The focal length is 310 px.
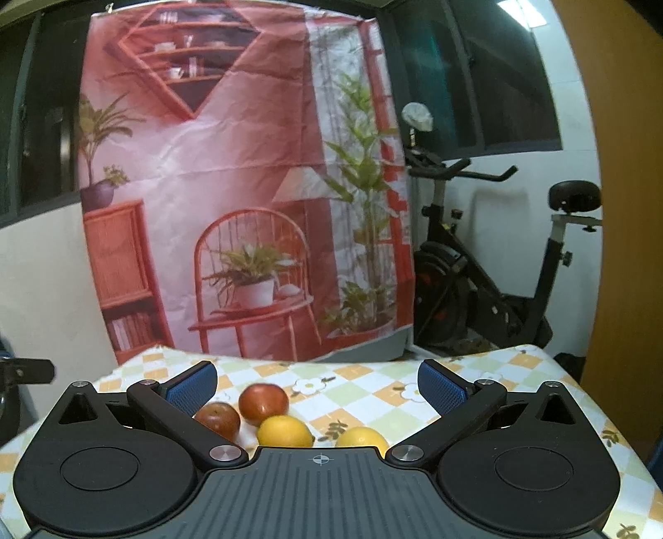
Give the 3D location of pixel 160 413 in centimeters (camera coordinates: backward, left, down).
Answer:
(-6.9, 4.1, 3.2)

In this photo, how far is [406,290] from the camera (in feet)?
4.42

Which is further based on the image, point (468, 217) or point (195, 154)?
point (468, 217)

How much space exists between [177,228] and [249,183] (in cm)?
27.6

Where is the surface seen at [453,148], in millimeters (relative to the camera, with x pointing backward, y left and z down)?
(-1543, -796, -824)

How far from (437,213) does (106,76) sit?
1414 millimetres

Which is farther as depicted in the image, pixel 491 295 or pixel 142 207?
pixel 491 295

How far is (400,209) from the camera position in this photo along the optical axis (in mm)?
1263

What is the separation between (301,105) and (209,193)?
47.2 cm

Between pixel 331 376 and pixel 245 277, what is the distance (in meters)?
0.59

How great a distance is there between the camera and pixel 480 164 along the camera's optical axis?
127.1 cm

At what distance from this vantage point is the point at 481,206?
132.8 cm

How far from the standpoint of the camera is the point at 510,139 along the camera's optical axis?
1168 millimetres

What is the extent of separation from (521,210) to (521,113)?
0.51 m

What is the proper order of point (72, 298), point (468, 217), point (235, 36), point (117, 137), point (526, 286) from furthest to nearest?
point (468, 217) > point (526, 286) > point (72, 298) > point (235, 36) > point (117, 137)

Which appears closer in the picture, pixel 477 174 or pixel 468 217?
pixel 477 174

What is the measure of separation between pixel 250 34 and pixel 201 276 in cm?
91.2

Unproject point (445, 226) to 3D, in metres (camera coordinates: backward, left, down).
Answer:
(-1.249, -0.558, -0.278)

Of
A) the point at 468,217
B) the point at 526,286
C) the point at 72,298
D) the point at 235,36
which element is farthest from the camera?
the point at 468,217

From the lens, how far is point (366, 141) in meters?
1.14

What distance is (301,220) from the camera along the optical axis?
1.07 metres

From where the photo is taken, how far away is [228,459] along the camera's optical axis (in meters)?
0.06

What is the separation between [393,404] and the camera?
416 mm
